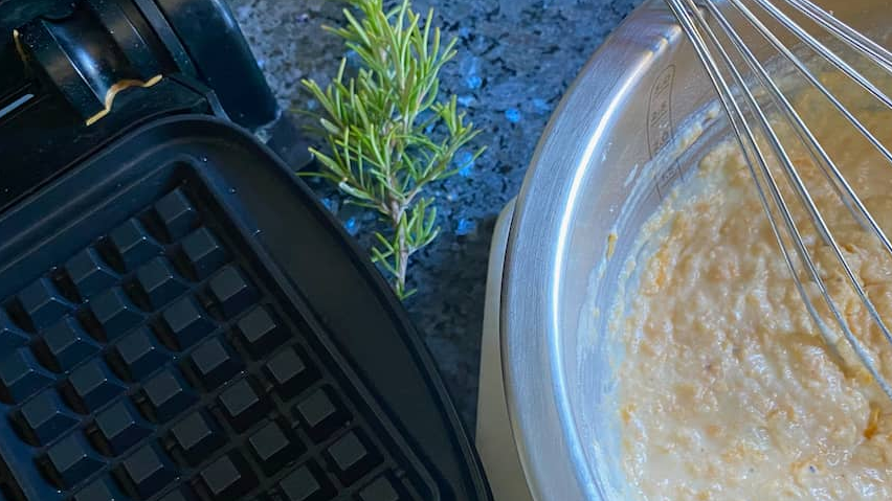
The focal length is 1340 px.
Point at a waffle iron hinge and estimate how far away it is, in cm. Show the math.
Position in the image: (94, 51)
Opposite edges: (21, 57), (187, 65)
Apparent span = √((187 − 21)² + (65 − 57)²) = 166 px
Physical span ≈ 5.8 cm
Distance from the camera = focal length × physical span ÷ apparent span = 1340 × 5.8 ÷ 166 = 46.8 cm
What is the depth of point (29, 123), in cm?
47.2
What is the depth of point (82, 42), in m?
0.463
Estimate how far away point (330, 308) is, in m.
0.481
